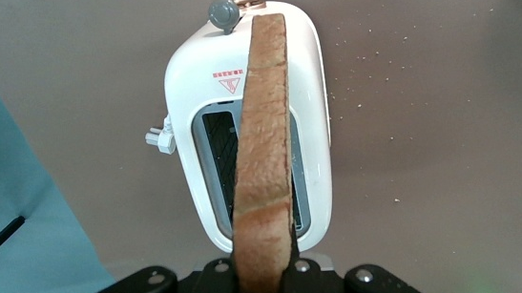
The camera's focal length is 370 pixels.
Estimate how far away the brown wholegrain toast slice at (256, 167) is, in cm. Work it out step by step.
Actual size ≈ 1.8 cm
Edges: (237, 167), (290, 167)
Size in pixels = 290 − 237 = 53 px
Depth = focal length × actual size ÷ size in pixels = 370 × 1.8 ÷ 53 = 12.6 cm
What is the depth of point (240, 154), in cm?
12.8
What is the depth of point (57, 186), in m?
0.535
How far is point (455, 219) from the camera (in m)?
0.530
